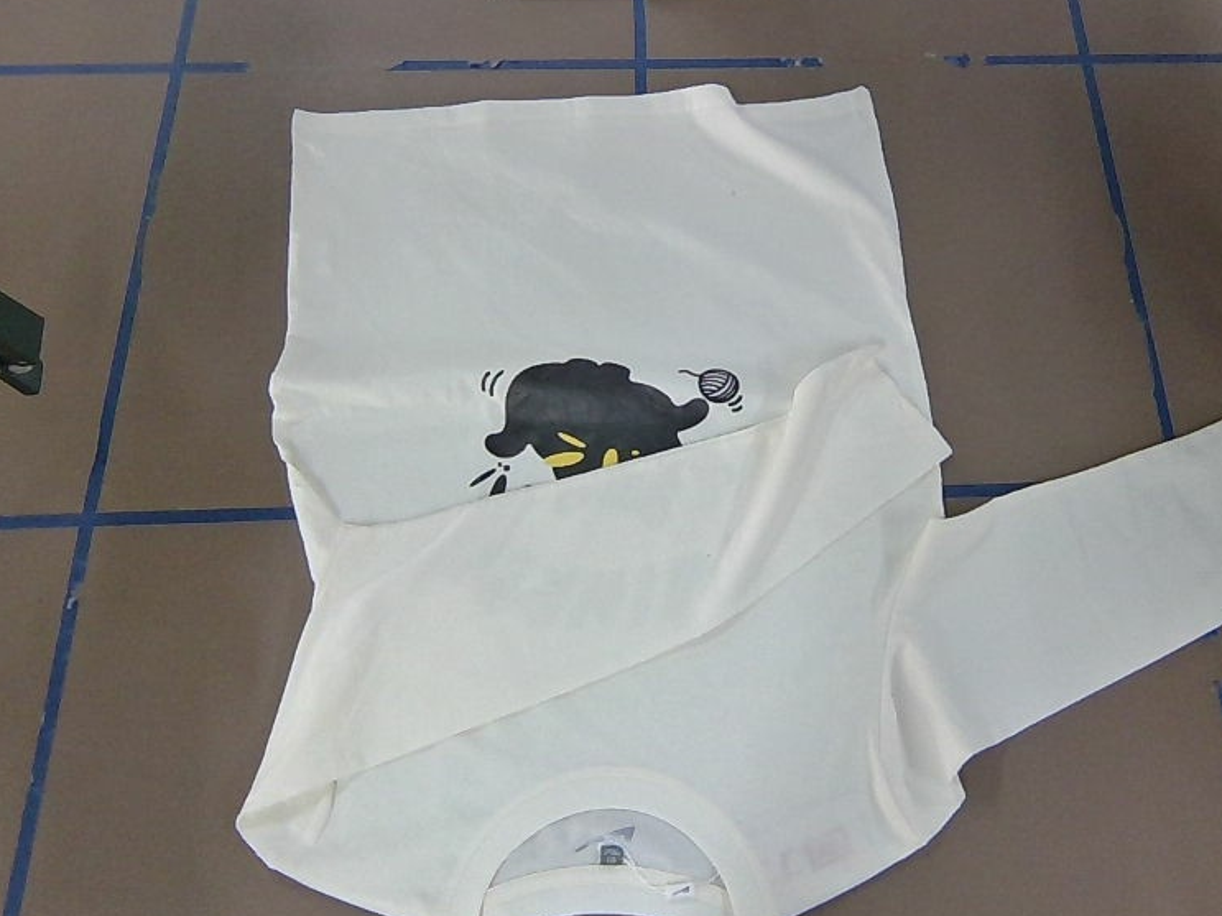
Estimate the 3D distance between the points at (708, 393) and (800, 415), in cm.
7.2
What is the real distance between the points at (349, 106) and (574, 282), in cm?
26.3
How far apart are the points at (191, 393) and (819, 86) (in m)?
0.573
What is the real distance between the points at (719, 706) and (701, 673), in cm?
2.5
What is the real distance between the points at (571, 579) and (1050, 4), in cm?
68.3
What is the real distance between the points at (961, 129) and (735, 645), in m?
0.485
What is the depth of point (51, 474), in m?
0.823
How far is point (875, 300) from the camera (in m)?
0.911
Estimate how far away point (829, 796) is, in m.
0.753
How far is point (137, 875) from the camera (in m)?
0.722
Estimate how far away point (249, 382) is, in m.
0.855
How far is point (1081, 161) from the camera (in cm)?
97.4
